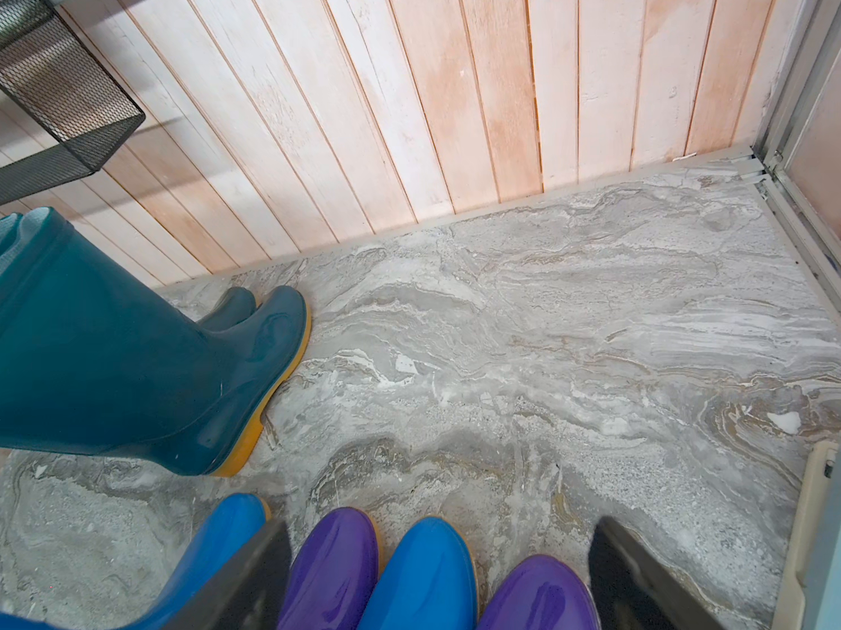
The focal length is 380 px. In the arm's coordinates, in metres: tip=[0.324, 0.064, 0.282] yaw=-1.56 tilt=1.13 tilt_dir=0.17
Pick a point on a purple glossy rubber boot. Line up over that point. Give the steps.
Purple glossy rubber boot: pixel (540, 621)
Where the gripper would land: (546, 596)
Offset right in the picture ≈ -0.006 m
Offset up in the picture ≈ -0.014 m
Picture right, in the arm's axes = (cos(yaw), sin(yaw)) = (cos(-1.56), sin(-1.56)) = (0.011, -1.000)
Picture up, in the arm's axes = (-sin(yaw), cos(yaw)) = (1.000, 0.011)
Move = offset right × picture right + offset up × picture up = -0.006 × (0.011, -1.000) + (-0.014) × (1.000, 0.011) = (-0.014, 0.006) m
New position = tip + move = (0.324, 0.064) + (-0.014, 0.006) = (0.310, 0.070) m
Distance to move = √((-0.014)² + 0.006²) = 0.015 m
Lined up already (within 0.02 m)? 0.015 < 0.02, so yes
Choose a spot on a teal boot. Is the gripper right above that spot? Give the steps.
Teal boot: pixel (68, 364)
Where the gripper would land: (546, 596)
Offset right in the picture ≈ -0.333 m
Offset up in the picture ≈ 0.138 m
Picture right, in the arm's axes = (cos(yaw), sin(yaw)) = (cos(-1.56), sin(-1.56)) = (0.011, -1.000)
Picture up, in the arm's axes = (-sin(yaw), cos(yaw)) = (1.000, 0.011)
Move = offset right × picture right + offset up × picture up = -0.333 × (0.011, -1.000) + 0.138 × (1.000, 0.011) = (0.134, 0.335) m
New position = tip + move = (0.324, 0.064) + (0.134, 0.335) = (0.458, 0.399) m
Distance to move = √(0.134² + 0.335²) = 0.361 m
Lined up (within 0.02 m)? 0.361 ≥ 0.02, so no
